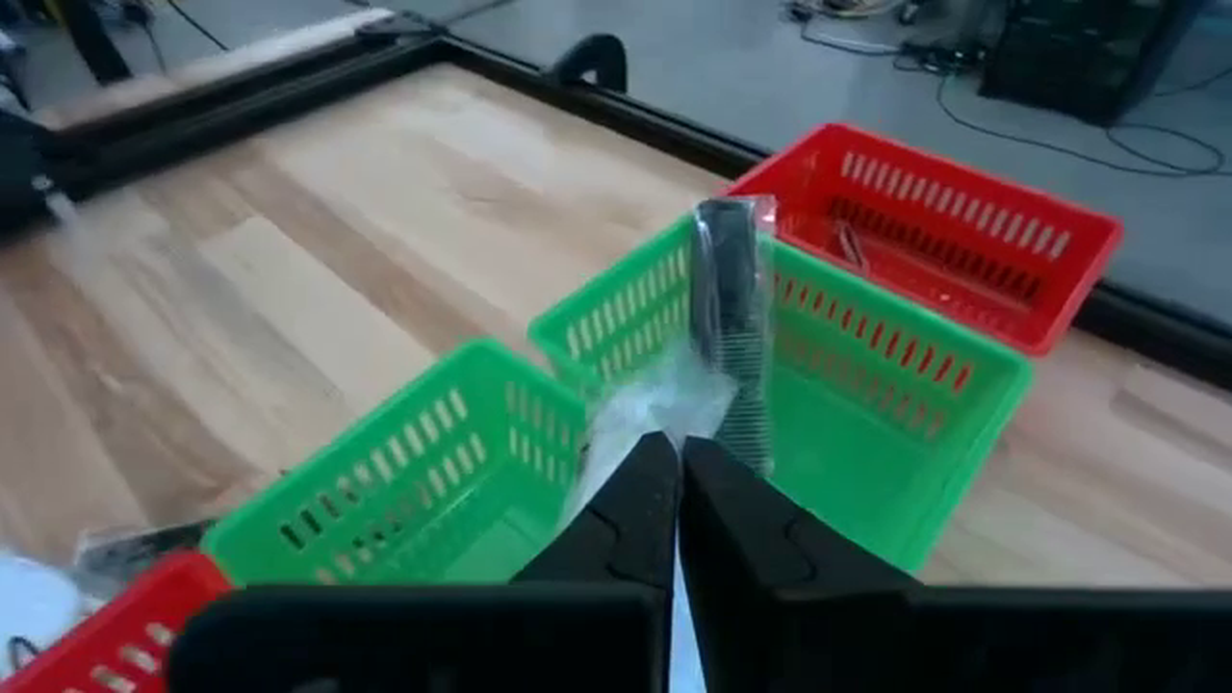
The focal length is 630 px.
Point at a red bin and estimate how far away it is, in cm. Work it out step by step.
Position in the image: (990, 251)
Opposite edges: (781, 153), (1086, 293)
Size in pixels = √((1086 - 781)² + (293 - 153)²) = 336 px
Actual size ≈ 15.4 cm
Distance = focal length · actual size / size in pixels = 630 · 15.4 / 336 = 28.9 cm
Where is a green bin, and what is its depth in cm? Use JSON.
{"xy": [896, 387], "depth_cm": 26.2}
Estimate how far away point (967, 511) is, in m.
0.245
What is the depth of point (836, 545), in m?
0.066
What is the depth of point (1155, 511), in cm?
24.3
